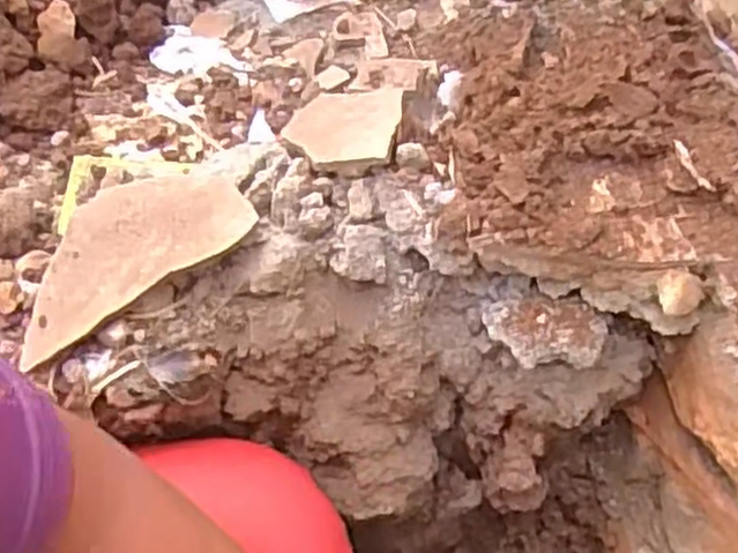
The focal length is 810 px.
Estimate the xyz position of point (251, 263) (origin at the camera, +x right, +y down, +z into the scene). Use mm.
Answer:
(-62, -7, 429)

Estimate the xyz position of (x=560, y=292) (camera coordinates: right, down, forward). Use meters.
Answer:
(0.098, 0.007, 0.420)

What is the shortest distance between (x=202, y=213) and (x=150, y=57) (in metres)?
0.193

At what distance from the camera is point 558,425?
44.3cm

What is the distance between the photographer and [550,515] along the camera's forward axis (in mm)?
521

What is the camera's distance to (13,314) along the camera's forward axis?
41.5 cm

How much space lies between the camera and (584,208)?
16.27 inches

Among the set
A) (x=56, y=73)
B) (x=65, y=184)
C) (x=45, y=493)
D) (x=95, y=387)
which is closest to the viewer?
(x=45, y=493)

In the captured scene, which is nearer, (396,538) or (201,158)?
(201,158)

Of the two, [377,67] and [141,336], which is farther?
[377,67]

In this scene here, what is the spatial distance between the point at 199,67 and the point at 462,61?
0.181 metres

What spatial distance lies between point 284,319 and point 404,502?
5.16 inches

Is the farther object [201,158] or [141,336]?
[201,158]

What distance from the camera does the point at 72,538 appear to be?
0.290m

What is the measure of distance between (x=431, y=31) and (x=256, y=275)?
21.6 cm

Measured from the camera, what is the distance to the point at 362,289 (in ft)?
1.444

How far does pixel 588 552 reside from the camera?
0.534 metres

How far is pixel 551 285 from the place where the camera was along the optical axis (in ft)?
1.373

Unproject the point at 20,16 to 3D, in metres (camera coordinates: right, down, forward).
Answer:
(-0.235, -0.175, 0.530)

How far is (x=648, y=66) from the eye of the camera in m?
0.464

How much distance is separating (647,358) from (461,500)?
14.5 centimetres

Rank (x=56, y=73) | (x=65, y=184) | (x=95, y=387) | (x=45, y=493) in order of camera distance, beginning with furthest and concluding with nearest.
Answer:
(x=56, y=73) → (x=65, y=184) → (x=95, y=387) → (x=45, y=493)

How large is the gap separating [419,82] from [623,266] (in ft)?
0.554
